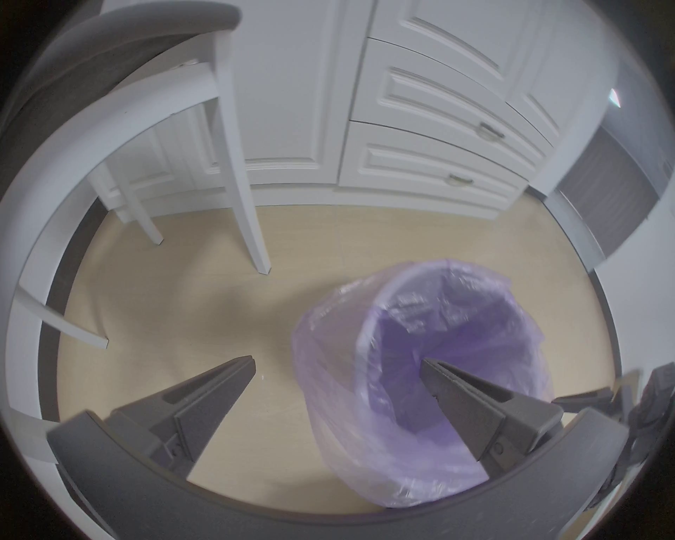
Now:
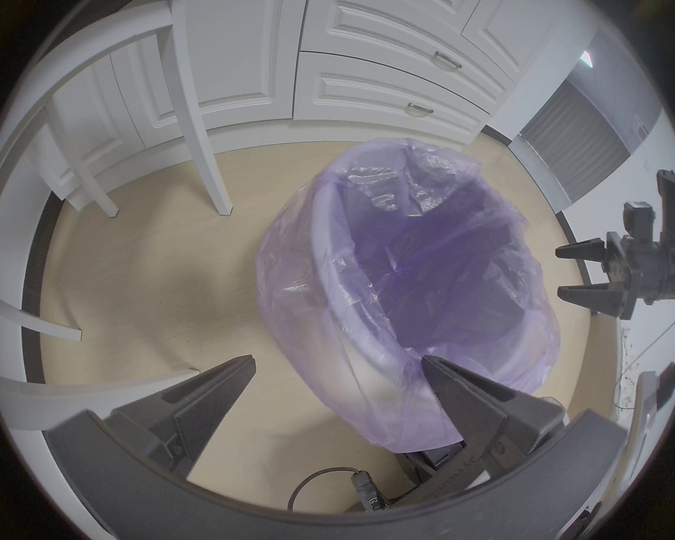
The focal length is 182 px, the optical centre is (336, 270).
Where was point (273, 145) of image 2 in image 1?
[316, 205]
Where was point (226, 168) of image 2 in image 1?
[270, 224]
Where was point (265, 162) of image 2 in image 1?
[307, 223]
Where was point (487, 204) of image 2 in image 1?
[511, 320]
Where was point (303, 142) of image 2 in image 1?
[344, 205]
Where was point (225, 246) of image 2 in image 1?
[260, 305]
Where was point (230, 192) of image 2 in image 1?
[271, 250]
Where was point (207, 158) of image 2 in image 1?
[254, 228]
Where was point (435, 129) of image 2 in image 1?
[472, 197]
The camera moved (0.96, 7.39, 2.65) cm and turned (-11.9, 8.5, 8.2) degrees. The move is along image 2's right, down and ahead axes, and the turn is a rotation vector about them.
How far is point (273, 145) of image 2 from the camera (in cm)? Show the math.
Same point in image 1: (316, 205)
Lens distortion: too large to triangulate
Depth ≈ 45.5 cm
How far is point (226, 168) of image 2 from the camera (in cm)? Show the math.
Same point in image 1: (270, 224)
Lens distortion: too large to triangulate
Depth ≈ 39.3 cm
